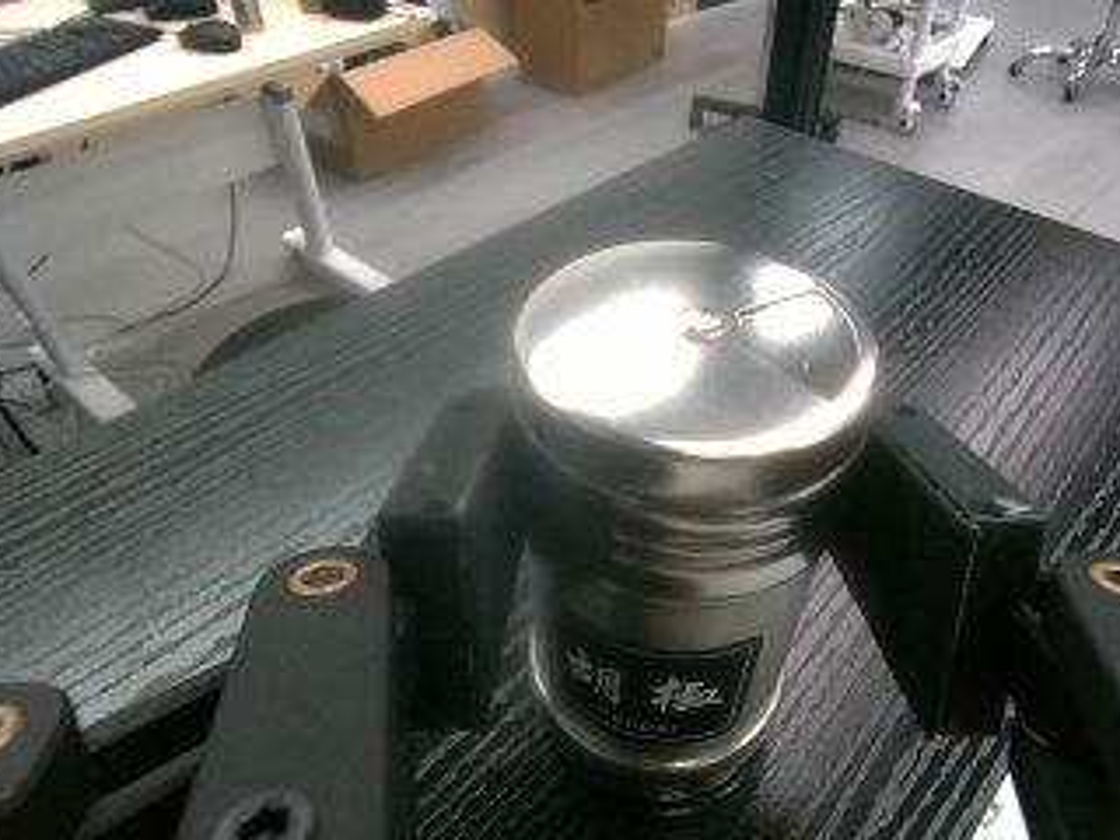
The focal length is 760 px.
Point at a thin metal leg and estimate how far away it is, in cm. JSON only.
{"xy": [309, 239], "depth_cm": 171.0}
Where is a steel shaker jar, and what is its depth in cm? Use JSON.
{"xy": [698, 355], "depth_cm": 7.4}
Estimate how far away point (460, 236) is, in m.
1.970
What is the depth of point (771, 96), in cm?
133.9
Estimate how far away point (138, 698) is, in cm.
13.5
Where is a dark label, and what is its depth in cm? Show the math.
Location: (666, 698)
Endpoints: (559, 676), (743, 693)
Size in pixels = √((743 - 559)² + (693 - 676)²) = 185 px
Physical size ≈ 2.2 cm
Distance from the camera = focal length · physical size / size in pixels = 760 · 2.2 / 185 = 9.0 cm
